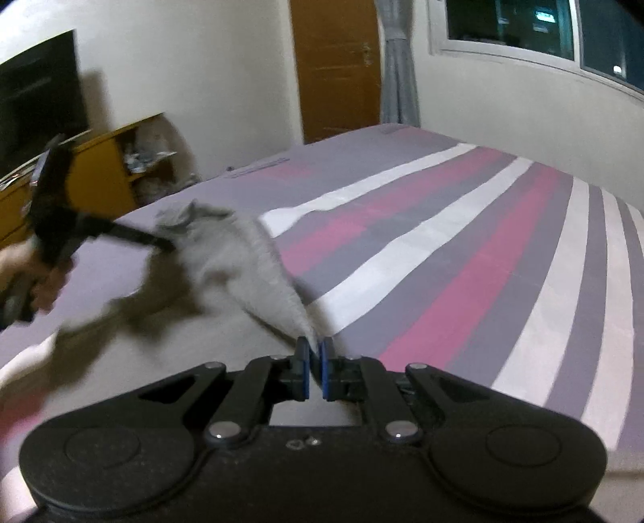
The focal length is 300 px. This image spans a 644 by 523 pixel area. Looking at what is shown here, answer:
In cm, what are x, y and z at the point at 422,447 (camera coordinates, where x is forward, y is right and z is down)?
(4.9, 2.1, 3.5)

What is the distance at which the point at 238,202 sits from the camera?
1.702ft

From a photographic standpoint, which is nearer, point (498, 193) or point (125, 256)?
point (125, 256)

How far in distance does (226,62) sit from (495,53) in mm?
1767

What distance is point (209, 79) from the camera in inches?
66.08

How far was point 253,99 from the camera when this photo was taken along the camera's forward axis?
200.4 centimetres

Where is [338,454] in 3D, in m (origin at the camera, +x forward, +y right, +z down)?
(0.049, 0.004, 0.035)

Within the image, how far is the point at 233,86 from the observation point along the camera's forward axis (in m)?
1.834

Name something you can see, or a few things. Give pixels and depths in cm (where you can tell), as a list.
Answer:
- dark screen (38, 93)
- pants (241, 262)
- dark window (511, 24)
- yellow shelf (108, 172): 120.9 cm

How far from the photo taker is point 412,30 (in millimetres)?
1271

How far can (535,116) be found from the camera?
1069 mm

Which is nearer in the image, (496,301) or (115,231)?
(115,231)

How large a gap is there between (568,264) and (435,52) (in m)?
1.634

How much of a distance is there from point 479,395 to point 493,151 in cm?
94.9

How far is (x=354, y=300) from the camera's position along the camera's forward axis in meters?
0.305

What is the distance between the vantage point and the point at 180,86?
156.0cm

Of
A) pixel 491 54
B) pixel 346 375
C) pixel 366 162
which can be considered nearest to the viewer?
pixel 346 375

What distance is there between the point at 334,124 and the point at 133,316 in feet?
7.266
